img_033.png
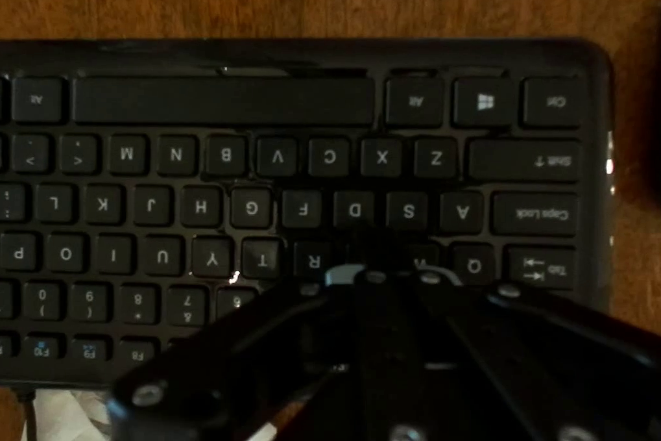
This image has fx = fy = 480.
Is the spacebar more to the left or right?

left

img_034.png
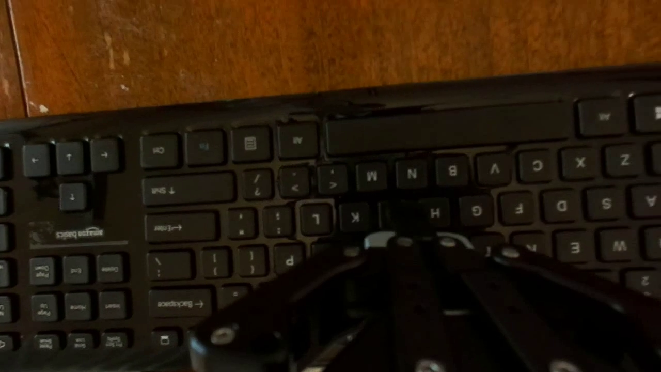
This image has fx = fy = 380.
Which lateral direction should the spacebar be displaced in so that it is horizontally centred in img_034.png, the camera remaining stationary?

left

